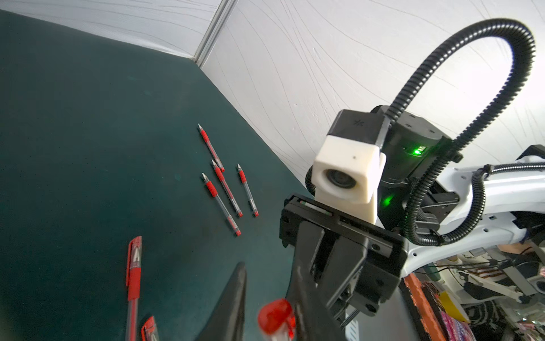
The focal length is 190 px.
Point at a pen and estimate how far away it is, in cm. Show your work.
Pixel: (207, 181)
Opposite edges: (202, 173), (238, 235)
Apparent size = sqrt((238 - 202)**2 + (235 - 173)**2) = 72 px
Actual size ~ 13.2 cm
Distance = focal length * actual size / apparent size = 190 * 13.2 / 72 = 34.8 cm
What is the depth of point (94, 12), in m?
0.412
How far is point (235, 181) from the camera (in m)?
0.435
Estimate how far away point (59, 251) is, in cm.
19.0
